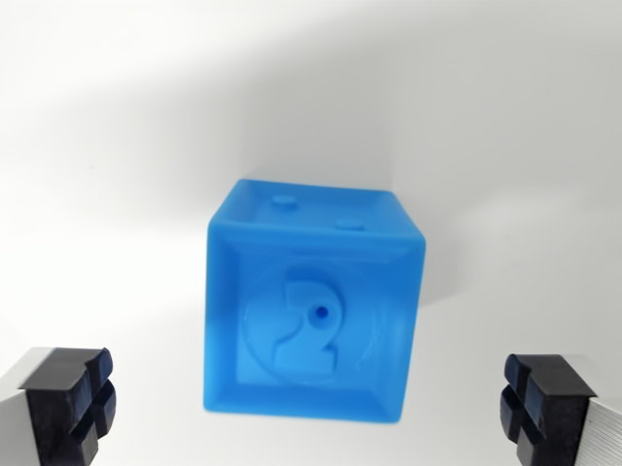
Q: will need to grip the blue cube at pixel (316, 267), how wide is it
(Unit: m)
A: 0.05
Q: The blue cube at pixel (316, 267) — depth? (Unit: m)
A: 0.12
